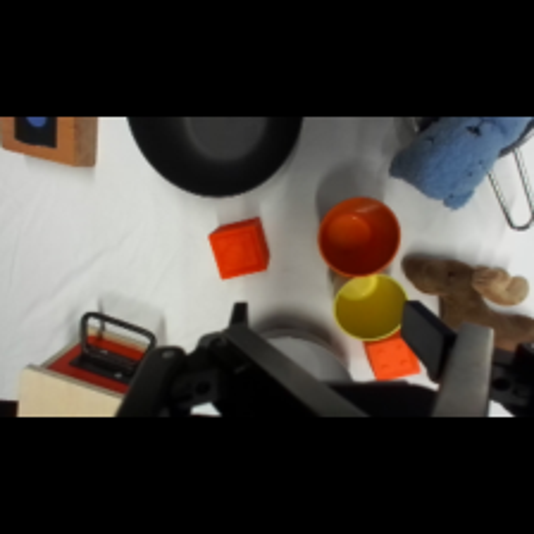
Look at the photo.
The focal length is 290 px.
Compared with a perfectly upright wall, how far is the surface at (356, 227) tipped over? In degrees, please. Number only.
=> 86
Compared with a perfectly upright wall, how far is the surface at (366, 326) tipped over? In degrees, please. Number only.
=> 14
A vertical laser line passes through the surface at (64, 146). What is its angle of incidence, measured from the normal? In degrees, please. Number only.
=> 1
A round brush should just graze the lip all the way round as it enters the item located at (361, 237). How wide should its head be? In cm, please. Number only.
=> 7.3
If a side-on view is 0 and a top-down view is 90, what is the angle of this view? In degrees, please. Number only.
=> 72
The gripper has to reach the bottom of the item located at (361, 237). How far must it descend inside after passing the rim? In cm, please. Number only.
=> 7.9
